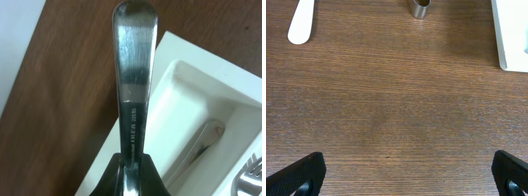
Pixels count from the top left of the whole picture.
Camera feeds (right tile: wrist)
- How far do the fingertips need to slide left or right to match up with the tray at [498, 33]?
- right: 0.084 metres
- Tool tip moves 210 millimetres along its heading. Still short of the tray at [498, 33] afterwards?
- no
